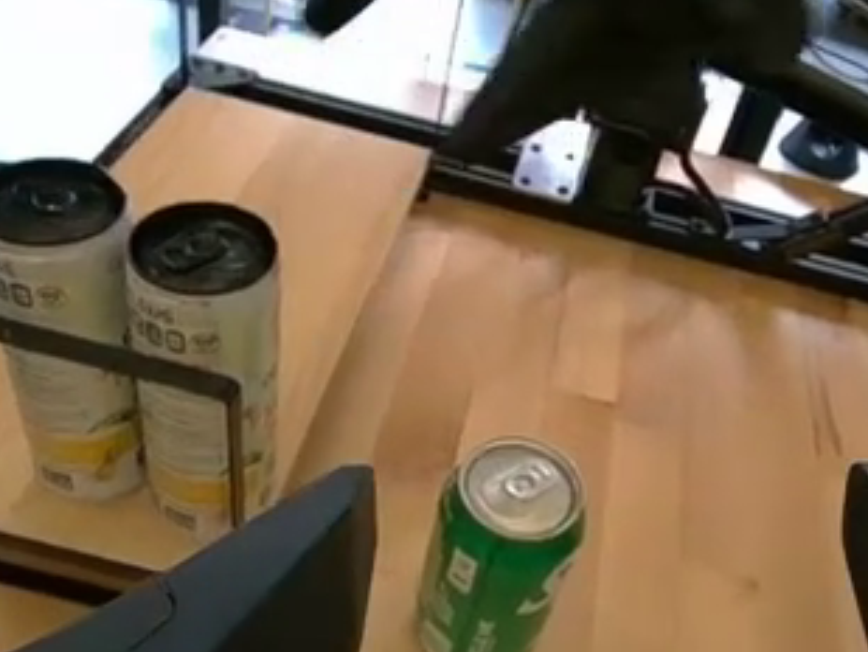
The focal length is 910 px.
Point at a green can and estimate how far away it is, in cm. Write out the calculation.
Location: (504, 540)
Edge pixels: (432, 542), (563, 574)
Apparent size = √((563 - 432)² + (574 - 542)²) = 135 px
Physical size ≈ 5.8 cm
Distance from the camera = focal length · physical size / apparent size = 910 · 5.8 / 135 = 39.1 cm
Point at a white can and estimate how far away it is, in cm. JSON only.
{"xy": [43, 203], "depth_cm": 33.7}
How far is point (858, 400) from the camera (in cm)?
66.5
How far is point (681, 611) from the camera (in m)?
0.504
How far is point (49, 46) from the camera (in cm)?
241.5
